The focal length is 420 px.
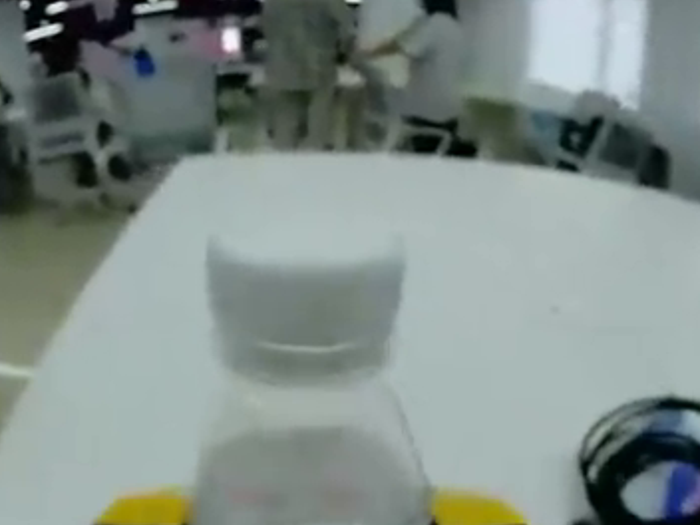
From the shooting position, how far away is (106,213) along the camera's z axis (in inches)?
93.91

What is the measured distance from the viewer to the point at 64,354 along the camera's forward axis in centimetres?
28.5

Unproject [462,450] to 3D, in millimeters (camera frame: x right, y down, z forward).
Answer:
(74, 116, 243)

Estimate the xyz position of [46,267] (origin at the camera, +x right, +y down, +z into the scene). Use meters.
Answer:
(-1.610, -0.023, 1.846)

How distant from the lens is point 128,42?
2.514 metres

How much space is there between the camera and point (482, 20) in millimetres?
4624

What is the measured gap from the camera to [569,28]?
3168 mm

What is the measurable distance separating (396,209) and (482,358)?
31.3cm

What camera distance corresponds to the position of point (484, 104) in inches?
110.91

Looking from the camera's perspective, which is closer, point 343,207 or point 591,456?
point 591,456

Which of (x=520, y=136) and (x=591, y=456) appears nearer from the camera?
(x=591, y=456)

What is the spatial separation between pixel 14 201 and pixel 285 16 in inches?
96.43

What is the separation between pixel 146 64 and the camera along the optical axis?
2.643 m

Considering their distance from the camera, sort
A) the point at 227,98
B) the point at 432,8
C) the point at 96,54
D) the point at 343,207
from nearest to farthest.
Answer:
the point at 343,207, the point at 432,8, the point at 96,54, the point at 227,98

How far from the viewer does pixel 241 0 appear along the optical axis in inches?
97.64

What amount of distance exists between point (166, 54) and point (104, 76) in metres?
0.502

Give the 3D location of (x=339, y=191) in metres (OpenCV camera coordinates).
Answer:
(-0.016, -0.109, 0.647)

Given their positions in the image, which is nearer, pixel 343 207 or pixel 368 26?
pixel 343 207

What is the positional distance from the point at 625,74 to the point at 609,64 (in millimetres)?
221

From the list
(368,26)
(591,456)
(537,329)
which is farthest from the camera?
(368,26)

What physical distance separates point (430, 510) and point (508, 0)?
213.32 inches

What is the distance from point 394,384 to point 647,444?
0.192m

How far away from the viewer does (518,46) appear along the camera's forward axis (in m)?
4.001
